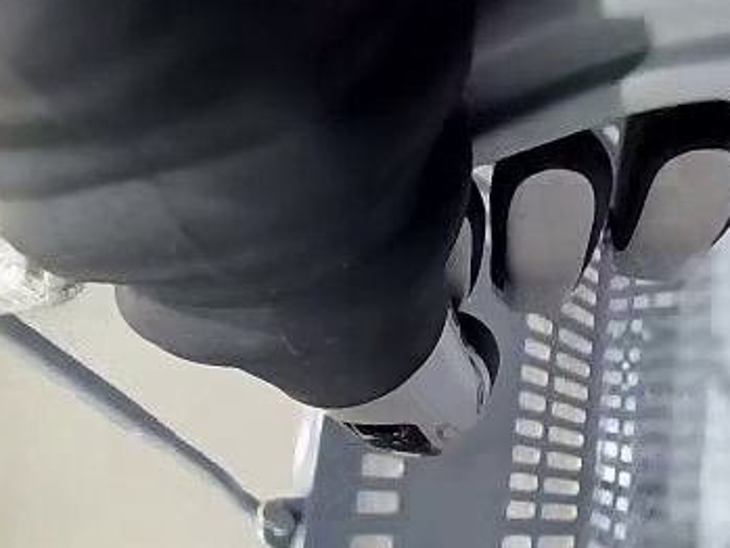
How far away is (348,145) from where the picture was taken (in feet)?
0.191

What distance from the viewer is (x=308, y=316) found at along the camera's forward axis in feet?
0.242

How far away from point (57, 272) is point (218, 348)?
0.064ft

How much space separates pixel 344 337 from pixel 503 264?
0.143 feet

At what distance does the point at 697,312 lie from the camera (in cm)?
29.8

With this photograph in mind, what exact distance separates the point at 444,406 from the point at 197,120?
0.065 m

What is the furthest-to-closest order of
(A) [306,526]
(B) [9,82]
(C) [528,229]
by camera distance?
(A) [306,526]
(C) [528,229]
(B) [9,82]

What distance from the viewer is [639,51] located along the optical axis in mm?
71

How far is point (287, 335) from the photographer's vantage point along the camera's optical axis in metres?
0.077

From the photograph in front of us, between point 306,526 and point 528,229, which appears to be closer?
point 528,229

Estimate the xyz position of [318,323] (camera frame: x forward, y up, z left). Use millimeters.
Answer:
(75, -6, 5)

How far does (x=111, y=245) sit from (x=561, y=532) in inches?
11.39

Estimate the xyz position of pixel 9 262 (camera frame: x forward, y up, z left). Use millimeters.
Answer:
(100, 1, 52)

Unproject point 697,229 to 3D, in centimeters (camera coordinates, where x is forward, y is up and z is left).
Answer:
(10.1, 0.7, -5.4)

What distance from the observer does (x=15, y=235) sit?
0.065 m

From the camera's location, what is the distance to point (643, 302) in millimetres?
318

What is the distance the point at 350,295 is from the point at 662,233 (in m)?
0.059

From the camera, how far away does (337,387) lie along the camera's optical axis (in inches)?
3.53

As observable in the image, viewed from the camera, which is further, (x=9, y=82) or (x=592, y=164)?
(x=592, y=164)

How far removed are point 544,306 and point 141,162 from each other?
83 mm

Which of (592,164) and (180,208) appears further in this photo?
(592,164)

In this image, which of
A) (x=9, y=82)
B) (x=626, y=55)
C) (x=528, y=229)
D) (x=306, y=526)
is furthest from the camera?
(x=306, y=526)

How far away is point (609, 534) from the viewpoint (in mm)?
294
